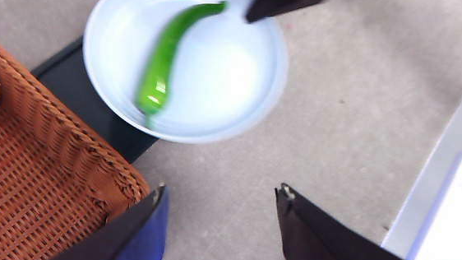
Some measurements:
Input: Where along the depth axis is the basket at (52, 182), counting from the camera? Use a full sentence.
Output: From the lens, the basket is about 38.2 centimetres away.
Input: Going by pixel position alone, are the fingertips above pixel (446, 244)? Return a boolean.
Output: True.
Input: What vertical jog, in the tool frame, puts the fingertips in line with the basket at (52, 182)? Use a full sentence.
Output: The up/down move of the end effector in its own frame that lines it up with the basket at (52, 182) is 12.0 centimetres down.
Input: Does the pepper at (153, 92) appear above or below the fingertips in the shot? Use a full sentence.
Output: The pepper at (153, 92) appears above the fingertips in the shot.
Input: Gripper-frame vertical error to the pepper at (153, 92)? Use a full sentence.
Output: In the gripper's frame, the vertical correction needed to align with the pepper at (153, 92) is 3.2 centimetres down.
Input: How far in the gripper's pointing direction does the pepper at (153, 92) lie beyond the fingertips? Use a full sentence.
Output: Measured along the approach axis, the fingertips are short of the pepper at (153, 92) by 24.6 centimetres.
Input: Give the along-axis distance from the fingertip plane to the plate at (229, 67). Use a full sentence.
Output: Measured along the approach axis, the fingertips are short of the plate by 32.7 centimetres.
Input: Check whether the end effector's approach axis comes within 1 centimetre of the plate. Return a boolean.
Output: False
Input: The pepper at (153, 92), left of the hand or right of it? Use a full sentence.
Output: In the photo, the pepper at (153, 92) is found to the left of the gripper.
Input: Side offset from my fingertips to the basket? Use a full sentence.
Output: The left-right offset of the basket with respect to the end effector is 17.5 centimetres left.
